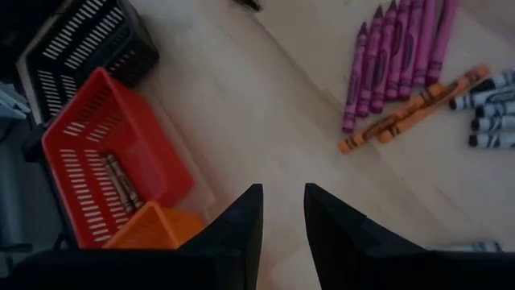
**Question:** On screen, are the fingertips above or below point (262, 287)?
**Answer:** Above

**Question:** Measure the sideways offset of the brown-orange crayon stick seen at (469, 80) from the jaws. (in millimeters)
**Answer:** Right: 135 mm

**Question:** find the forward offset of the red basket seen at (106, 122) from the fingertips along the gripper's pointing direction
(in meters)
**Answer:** ~0.197 m

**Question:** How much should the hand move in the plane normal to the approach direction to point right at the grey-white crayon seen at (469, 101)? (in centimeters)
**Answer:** Right: 13.4 cm, up: 2.2 cm

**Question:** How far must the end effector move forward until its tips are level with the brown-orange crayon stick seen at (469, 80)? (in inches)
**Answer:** ~3.5 in

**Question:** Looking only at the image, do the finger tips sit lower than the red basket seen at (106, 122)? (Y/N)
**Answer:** Y

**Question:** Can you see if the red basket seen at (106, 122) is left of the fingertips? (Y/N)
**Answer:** Y

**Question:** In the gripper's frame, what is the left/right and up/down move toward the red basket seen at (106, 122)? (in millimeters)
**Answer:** Left: 188 mm, down: 24 mm

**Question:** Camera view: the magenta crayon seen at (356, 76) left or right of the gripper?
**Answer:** Right

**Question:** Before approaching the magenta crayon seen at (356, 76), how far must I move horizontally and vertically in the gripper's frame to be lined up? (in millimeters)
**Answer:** Right: 68 mm, up: 35 mm

